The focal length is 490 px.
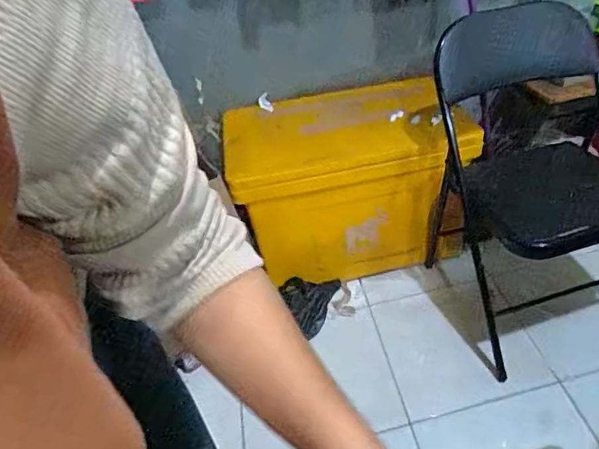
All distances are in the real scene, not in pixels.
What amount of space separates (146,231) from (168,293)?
6.0cm

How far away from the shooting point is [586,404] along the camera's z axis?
110.9cm

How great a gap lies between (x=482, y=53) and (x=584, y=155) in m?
0.408

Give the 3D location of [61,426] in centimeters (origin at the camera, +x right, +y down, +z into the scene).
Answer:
(-11.5, 10.0, 25.8)

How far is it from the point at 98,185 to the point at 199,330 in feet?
0.503

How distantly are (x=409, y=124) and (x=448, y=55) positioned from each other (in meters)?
0.231

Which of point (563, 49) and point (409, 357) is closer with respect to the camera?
point (563, 49)

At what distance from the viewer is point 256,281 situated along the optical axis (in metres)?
0.360

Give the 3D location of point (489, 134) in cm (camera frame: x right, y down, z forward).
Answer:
(65.8, -31.2, 161.0)

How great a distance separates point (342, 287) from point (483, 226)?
0.478m

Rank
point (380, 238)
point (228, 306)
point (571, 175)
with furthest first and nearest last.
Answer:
point (380, 238)
point (571, 175)
point (228, 306)

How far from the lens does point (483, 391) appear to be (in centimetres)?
120.0

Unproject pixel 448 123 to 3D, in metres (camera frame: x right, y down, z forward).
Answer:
(0.411, -0.278, 1.296)

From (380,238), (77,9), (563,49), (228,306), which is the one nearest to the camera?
(77,9)

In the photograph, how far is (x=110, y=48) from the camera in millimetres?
213

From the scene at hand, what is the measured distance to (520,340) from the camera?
4.201 feet

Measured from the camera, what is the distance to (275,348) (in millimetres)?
335

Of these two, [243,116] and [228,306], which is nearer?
[228,306]

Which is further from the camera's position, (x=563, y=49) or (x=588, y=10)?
(x=588, y=10)

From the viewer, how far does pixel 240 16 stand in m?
1.533

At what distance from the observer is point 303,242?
4.824ft

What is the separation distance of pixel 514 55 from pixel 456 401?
2.939 feet

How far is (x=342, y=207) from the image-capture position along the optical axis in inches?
55.31
